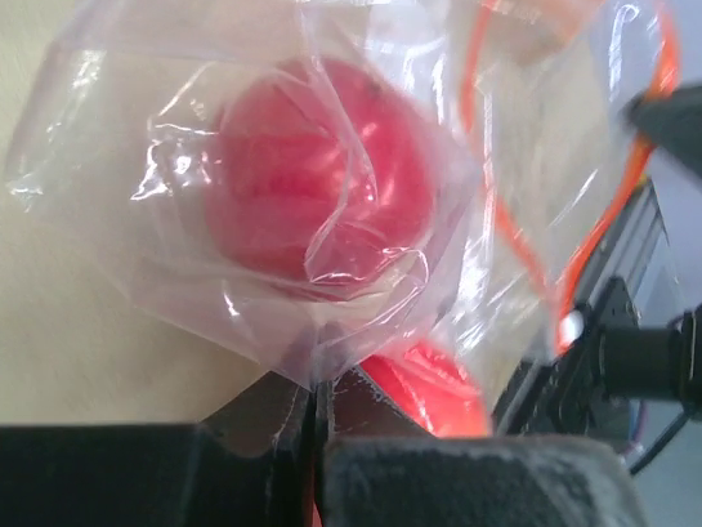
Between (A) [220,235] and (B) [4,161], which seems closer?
(B) [4,161]

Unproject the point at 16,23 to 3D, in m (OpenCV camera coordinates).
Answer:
(-0.110, -0.079, 0.161)

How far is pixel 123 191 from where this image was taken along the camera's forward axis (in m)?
0.18

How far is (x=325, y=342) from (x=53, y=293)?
0.10 metres

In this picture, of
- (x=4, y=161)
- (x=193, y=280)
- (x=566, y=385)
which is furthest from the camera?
(x=566, y=385)

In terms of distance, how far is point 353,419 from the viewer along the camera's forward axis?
0.08 m

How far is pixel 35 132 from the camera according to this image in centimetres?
16.3

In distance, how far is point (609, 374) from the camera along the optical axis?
427mm

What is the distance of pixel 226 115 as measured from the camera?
200 mm

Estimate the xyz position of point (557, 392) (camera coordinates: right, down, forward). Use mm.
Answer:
(162, 101, 395)

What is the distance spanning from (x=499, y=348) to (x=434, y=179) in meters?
0.17

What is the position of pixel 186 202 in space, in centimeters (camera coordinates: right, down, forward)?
(-6.3, -2.3, 19.1)

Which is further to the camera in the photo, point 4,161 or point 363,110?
point 363,110

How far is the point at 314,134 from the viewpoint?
0.630ft

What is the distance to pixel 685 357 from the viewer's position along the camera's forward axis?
1.247 feet

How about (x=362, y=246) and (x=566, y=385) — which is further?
(x=566, y=385)

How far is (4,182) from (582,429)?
0.43 metres

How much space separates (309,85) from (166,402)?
0.439ft

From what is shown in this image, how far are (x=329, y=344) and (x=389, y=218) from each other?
0.09 meters

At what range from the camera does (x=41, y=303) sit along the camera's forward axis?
0.16 meters

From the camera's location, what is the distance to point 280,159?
0.19 m

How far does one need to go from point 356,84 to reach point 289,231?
0.239 ft

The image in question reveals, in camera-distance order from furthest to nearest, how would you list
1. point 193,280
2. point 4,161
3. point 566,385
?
point 566,385 → point 193,280 → point 4,161
